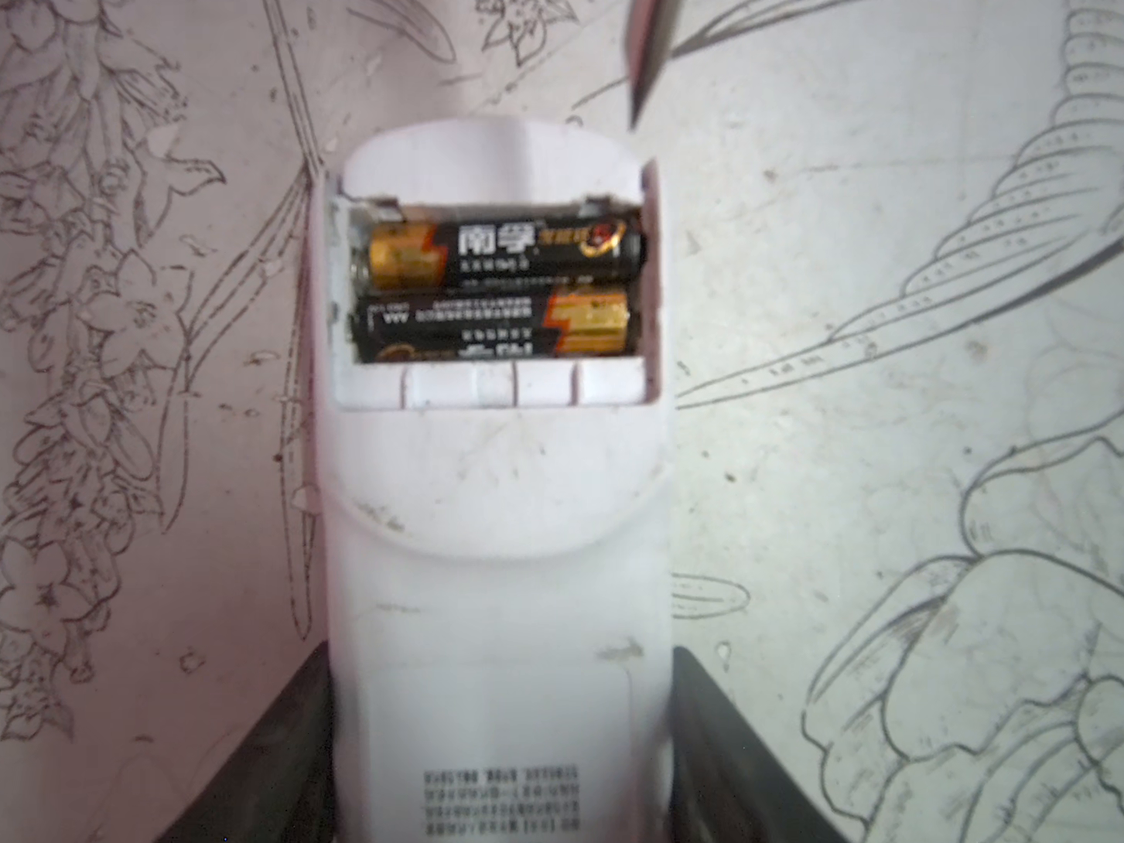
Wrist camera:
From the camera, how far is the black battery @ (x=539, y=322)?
7.9 centimeters
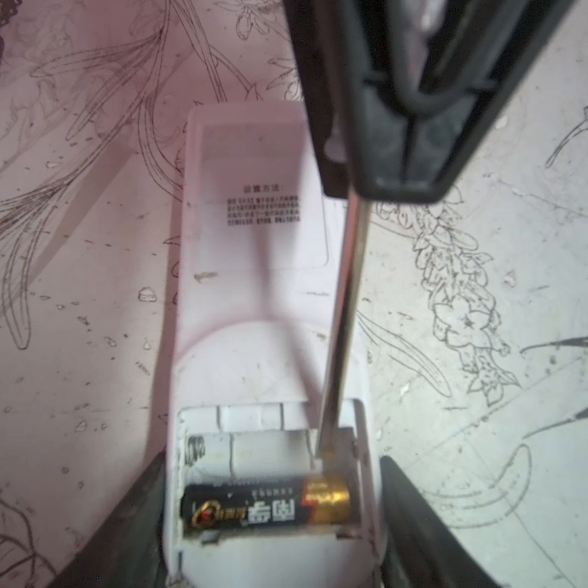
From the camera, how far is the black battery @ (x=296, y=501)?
8.5 centimeters
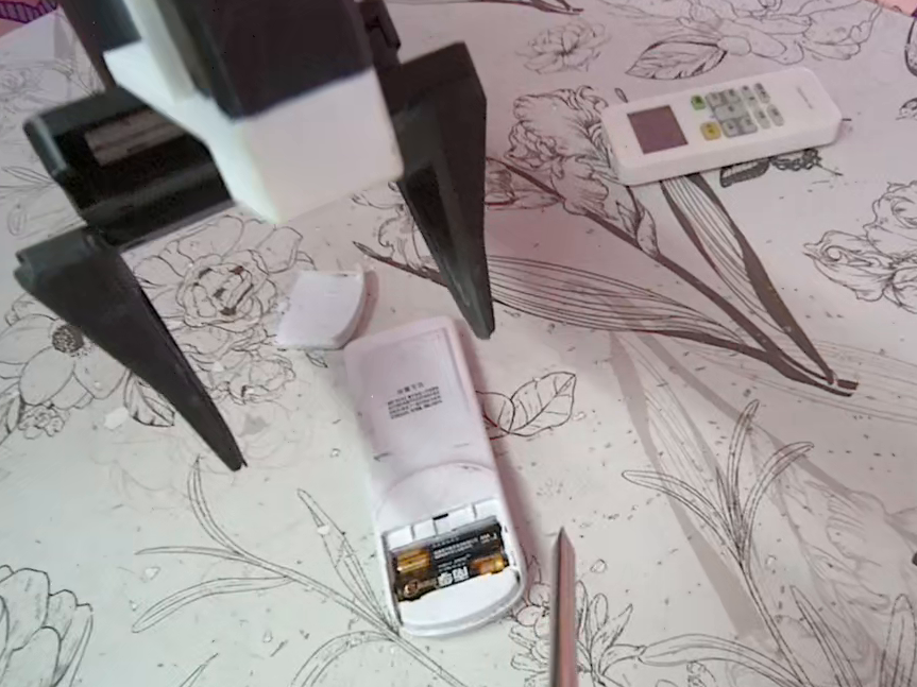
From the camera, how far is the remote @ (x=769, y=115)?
41.0 centimeters
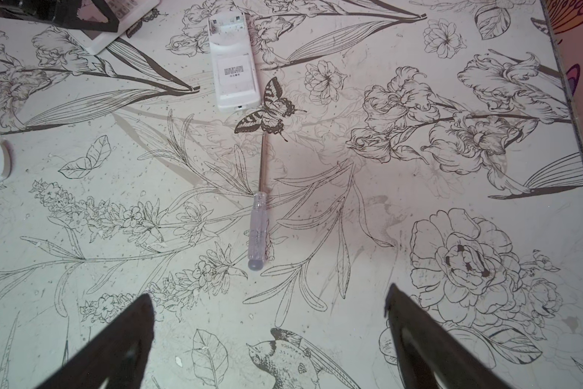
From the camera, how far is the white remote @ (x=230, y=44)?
33.4 centimeters
